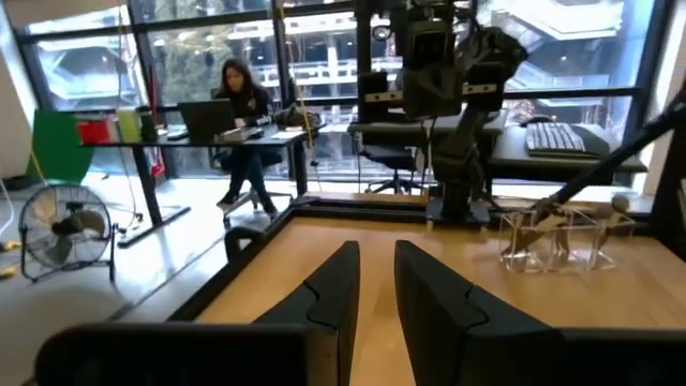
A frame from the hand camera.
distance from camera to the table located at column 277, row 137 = 229 cm
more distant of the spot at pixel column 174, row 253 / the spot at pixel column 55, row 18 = the spot at pixel column 55, row 18
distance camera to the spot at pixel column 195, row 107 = 252 cm
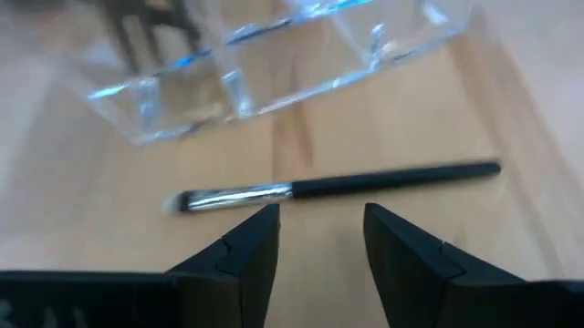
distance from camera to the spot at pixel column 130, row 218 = 14 cm
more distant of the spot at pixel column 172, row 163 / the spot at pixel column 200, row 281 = the spot at pixel column 172, row 163
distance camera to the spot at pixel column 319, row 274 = 12 cm
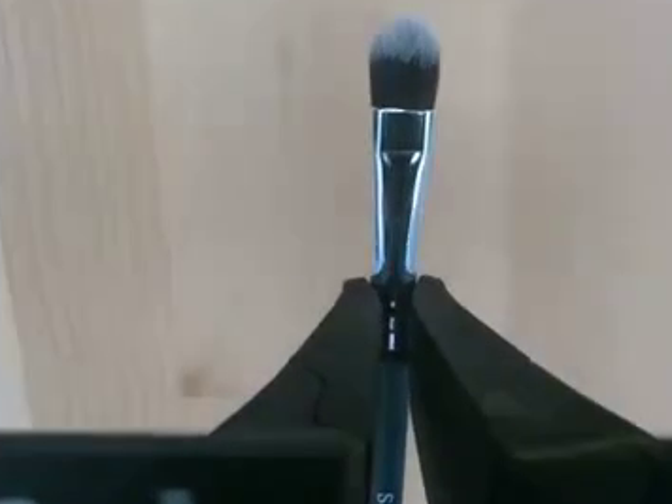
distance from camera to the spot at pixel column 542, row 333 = 18 cm
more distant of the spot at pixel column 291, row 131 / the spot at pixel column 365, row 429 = the spot at pixel column 291, row 131
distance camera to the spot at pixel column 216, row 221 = 17 cm
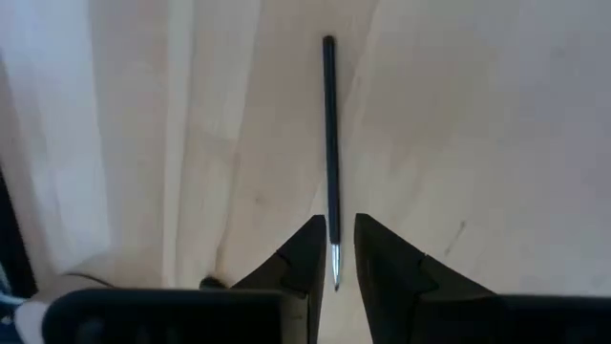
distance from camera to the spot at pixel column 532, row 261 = 15 cm
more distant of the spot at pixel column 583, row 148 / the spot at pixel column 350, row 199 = the spot at pixel column 350, row 199
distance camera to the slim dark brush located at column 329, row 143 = 15 cm
